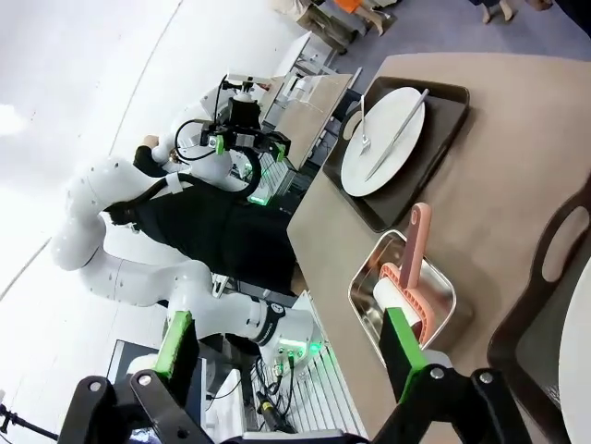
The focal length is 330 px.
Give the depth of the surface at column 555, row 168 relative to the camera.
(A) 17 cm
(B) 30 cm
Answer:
B
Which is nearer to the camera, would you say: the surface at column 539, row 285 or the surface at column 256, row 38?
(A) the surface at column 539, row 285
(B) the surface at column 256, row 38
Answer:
A
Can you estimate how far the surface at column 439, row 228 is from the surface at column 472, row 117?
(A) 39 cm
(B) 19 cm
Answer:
B
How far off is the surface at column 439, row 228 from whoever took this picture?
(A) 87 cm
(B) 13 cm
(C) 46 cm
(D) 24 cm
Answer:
C
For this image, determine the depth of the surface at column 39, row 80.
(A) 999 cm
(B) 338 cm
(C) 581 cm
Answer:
B
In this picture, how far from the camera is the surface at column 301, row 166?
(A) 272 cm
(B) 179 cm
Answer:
B
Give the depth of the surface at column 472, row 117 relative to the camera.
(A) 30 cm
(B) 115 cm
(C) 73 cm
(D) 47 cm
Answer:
D
